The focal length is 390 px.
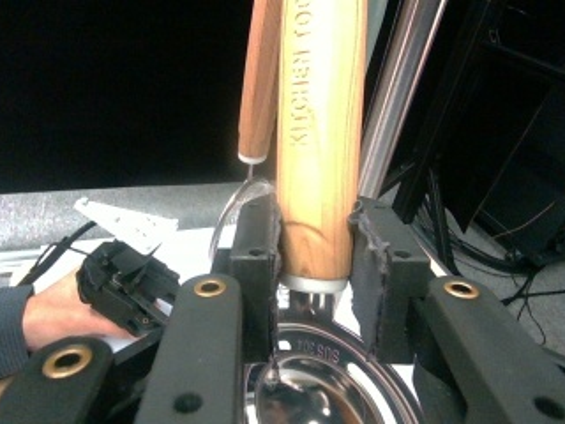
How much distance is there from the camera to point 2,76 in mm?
1006

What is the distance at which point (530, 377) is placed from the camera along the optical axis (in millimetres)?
52

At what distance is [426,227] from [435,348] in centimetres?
174.5

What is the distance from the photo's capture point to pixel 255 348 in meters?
0.080

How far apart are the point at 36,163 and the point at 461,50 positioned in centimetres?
144.4

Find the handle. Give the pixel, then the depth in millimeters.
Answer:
(322, 159), 96 millimeters

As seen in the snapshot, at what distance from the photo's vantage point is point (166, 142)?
1.311 metres

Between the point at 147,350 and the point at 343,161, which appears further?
the point at 343,161

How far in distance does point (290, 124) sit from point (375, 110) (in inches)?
3.77

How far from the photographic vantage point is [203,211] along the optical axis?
58.11 inches

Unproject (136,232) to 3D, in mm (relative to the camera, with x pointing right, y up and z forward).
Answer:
(-125, -17, 327)

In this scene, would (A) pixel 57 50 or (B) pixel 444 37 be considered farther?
(B) pixel 444 37

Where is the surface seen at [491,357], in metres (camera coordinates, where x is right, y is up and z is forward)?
(0.030, -0.021, 0.055)

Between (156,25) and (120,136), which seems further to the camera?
(120,136)

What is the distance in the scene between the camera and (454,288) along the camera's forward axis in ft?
0.238

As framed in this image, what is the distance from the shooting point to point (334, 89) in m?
0.094

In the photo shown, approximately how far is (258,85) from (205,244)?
38.7 centimetres

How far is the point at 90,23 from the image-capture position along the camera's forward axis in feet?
3.272
